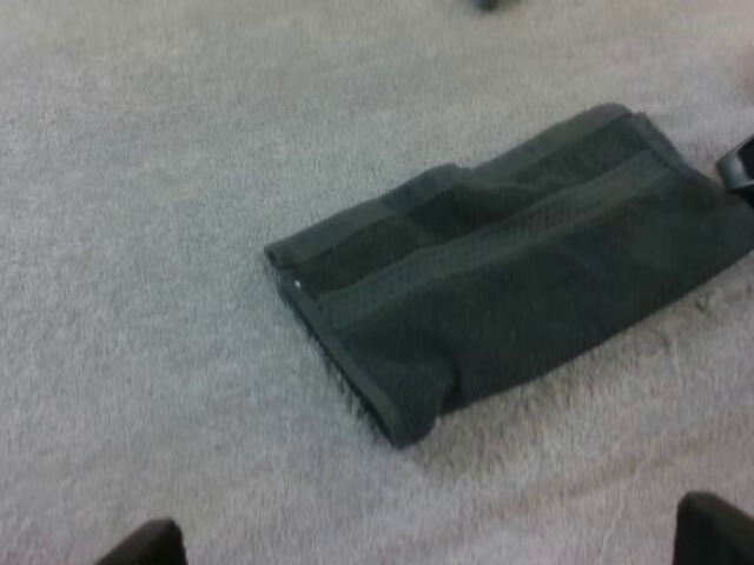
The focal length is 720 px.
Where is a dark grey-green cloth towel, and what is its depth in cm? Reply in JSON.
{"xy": [462, 283], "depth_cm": 40.9}
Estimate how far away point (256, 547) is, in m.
0.35
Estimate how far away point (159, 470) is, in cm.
35.4
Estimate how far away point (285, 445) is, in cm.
36.9
